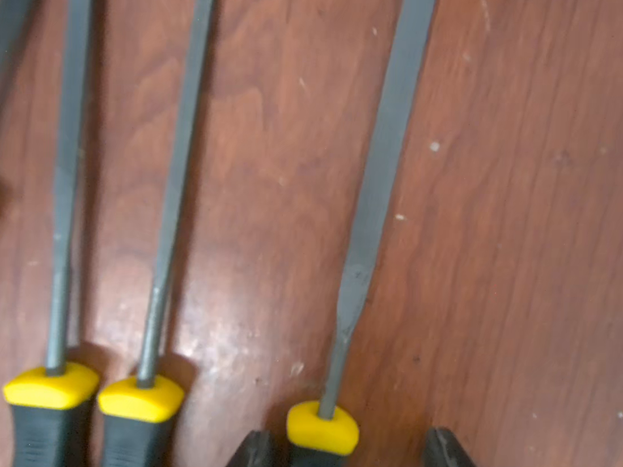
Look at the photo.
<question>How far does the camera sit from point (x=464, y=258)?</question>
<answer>3.6 in</answer>
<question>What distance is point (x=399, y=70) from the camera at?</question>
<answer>3.6 in</answer>
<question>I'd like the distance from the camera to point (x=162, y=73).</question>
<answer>3.8 in</answer>
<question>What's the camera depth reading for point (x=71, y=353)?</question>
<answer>4.0 in</answer>
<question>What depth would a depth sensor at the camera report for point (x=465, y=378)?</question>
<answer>3.7 in</answer>
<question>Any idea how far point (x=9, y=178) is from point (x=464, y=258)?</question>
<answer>4.4 in</answer>
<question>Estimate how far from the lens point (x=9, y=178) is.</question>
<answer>4.0 in</answer>
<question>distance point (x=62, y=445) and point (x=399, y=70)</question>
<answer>4.5 in</answer>
